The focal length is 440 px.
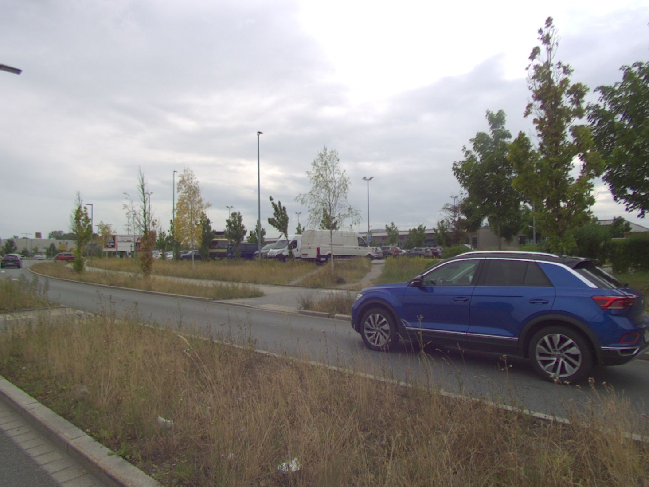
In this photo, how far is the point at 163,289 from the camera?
57.6 ft

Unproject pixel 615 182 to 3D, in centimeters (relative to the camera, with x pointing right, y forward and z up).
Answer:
(865, 1333, 174)

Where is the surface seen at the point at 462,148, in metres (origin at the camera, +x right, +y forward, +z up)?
(5.31, 17.22, 3.57)

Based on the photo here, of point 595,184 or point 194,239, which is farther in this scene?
point 194,239

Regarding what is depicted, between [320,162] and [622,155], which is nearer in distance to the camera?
[622,155]

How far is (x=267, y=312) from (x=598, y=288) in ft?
28.3

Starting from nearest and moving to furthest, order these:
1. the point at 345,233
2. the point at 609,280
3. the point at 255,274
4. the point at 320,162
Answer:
1. the point at 609,280
2. the point at 320,162
3. the point at 255,274
4. the point at 345,233

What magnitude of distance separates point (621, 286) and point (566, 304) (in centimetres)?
58

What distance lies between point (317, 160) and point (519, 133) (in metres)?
14.8

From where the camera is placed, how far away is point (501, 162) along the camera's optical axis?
1571 cm

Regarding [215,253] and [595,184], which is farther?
[215,253]

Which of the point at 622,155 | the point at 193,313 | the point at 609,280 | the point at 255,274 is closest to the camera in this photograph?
the point at 609,280

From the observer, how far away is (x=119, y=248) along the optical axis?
74991 mm

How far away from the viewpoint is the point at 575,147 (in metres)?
8.90

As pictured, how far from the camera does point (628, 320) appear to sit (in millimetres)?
4818

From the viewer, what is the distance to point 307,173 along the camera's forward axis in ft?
74.9

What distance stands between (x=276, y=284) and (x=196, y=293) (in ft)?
18.3

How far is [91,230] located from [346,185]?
708 inches

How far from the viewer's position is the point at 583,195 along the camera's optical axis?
8.20 metres

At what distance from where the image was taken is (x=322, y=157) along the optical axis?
22768mm

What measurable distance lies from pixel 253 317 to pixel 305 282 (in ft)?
32.3

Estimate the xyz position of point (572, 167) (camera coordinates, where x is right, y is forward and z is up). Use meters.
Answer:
(4.91, 8.90, 1.46)

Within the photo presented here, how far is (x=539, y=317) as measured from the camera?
542 cm
